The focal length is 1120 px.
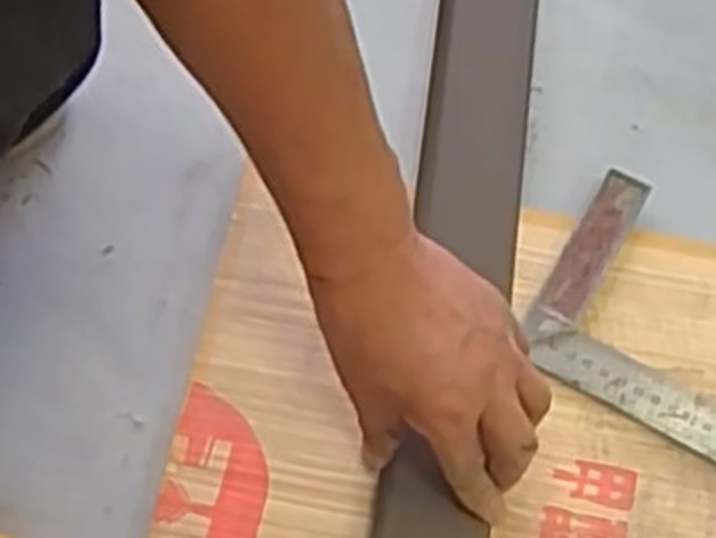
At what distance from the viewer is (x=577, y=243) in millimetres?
621

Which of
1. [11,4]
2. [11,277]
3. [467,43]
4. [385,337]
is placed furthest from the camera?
[467,43]

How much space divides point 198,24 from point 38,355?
0.936 feet

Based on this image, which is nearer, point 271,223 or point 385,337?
point 385,337

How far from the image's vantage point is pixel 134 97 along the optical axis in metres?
0.680

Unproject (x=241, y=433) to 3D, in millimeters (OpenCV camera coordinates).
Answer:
(-61, 86, 579)

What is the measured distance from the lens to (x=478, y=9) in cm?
71.5

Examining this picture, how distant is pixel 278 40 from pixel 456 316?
0.529ft

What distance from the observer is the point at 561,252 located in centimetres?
62.2

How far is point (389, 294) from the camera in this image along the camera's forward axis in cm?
48.6

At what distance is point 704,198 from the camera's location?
0.641 m

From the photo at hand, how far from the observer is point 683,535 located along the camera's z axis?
1.850ft

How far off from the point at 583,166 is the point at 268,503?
0.264m

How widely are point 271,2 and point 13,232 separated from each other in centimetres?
31.2

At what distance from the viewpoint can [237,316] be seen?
0.605 meters

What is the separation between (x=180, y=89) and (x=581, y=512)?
33.9 cm

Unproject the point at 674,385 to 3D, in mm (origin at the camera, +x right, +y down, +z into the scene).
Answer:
(168, 62, 587)

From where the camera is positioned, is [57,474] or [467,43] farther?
[467,43]

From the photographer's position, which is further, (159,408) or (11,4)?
(159,408)

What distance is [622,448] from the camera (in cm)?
58.1

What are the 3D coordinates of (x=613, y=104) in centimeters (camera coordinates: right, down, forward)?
(15.2, -9.7, 67.3)

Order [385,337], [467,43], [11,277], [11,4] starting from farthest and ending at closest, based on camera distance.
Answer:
[467,43]
[11,277]
[385,337]
[11,4]

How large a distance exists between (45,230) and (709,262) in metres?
0.374
